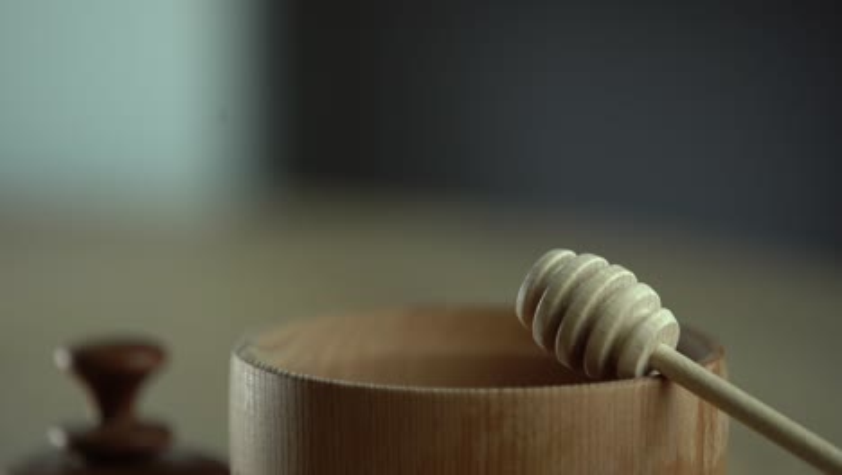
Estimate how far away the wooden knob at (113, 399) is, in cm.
59.6
